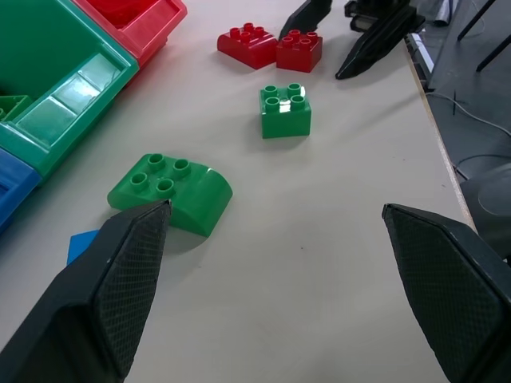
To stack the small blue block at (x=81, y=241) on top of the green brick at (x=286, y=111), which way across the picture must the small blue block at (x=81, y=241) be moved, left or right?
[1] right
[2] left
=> [1] right
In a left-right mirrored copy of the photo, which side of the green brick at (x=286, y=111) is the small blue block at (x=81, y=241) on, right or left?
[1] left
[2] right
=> [2] right
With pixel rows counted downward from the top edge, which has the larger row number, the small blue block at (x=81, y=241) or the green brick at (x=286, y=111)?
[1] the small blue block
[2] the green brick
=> [1] the small blue block
